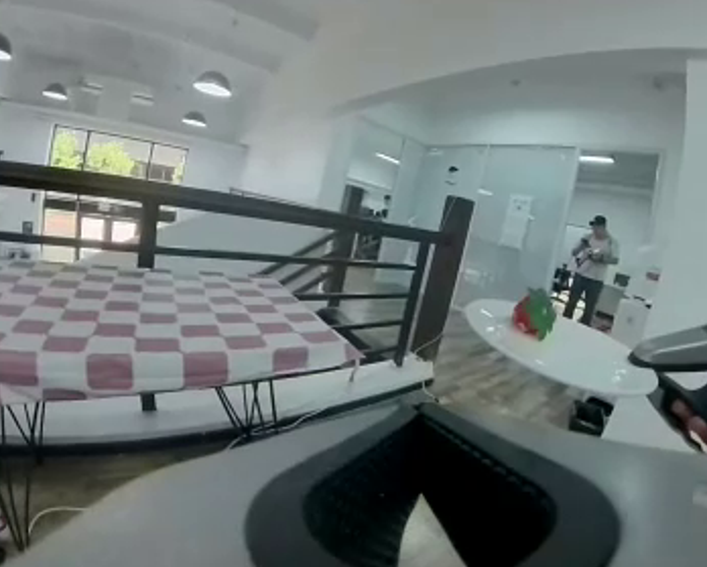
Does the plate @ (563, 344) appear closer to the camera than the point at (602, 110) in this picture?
Yes
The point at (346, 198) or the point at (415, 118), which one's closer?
The point at (346, 198)
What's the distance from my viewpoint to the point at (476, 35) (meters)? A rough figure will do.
1.7 metres
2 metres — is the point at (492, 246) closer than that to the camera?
No
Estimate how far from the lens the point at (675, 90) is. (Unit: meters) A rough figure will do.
1.8 metres
